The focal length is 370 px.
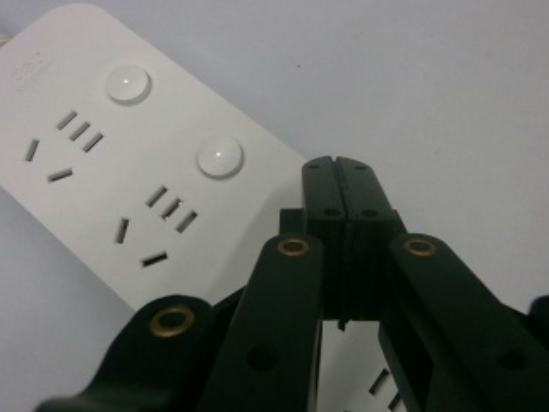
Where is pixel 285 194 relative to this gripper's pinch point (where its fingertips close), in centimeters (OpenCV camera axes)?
(-1.6, -0.6, 0.6)

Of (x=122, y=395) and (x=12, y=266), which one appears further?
(x=12, y=266)

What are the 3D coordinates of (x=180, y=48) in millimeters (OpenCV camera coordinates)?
(-42, -72, 175)

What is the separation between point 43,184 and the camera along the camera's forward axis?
4.82 inches

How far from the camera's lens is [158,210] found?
0.385ft

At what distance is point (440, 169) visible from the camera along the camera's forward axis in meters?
0.148

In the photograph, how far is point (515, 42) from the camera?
0.163 metres

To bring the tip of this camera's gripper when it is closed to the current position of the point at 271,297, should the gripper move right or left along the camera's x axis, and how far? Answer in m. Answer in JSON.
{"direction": "left", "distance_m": 0.020}

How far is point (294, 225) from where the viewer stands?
0.301 ft

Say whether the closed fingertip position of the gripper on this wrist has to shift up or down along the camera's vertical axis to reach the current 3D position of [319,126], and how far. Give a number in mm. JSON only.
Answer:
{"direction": "up", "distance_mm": 36}

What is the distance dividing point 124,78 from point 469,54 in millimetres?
146

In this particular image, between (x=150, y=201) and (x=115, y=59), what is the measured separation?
0.055 metres

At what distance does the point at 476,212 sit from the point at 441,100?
0.052 meters

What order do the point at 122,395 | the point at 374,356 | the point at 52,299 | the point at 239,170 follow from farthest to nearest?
the point at 52,299 → the point at 239,170 → the point at 374,356 → the point at 122,395

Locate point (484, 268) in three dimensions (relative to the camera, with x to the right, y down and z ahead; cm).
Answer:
(8.0, 2.4, 13.5)

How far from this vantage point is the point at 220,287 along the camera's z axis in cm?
10.9

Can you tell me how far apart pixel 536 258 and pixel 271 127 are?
0.384ft

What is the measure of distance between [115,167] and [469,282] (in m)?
0.106

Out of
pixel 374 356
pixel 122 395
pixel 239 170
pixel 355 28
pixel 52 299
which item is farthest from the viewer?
pixel 355 28

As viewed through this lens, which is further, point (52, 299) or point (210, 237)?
point (52, 299)

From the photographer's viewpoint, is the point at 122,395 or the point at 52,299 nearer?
the point at 122,395

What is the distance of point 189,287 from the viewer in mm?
110

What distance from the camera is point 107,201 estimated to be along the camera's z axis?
0.119 m

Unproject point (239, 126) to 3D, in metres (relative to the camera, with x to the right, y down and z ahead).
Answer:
(-0.011, -0.026, 0.124)

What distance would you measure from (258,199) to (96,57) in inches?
3.07

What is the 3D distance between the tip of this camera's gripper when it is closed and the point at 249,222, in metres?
0.028

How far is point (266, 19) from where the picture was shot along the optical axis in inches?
6.94
